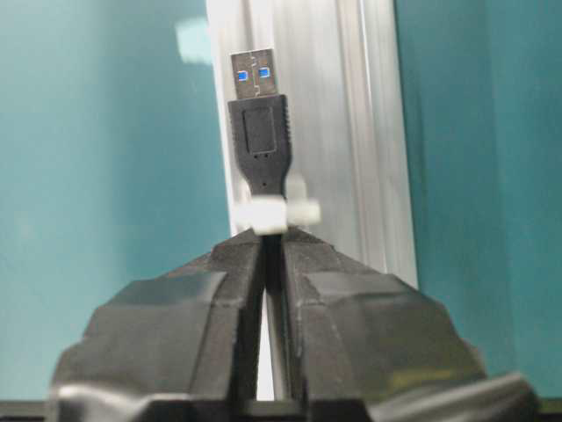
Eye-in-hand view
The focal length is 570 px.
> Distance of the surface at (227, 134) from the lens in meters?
Approximately 0.209 m.
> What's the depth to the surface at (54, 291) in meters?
0.210 m.
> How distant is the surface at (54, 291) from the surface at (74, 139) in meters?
Estimated: 0.056 m.
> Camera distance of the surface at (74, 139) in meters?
I'd estimate 0.208 m.
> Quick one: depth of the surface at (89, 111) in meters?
I'd estimate 0.208 m.
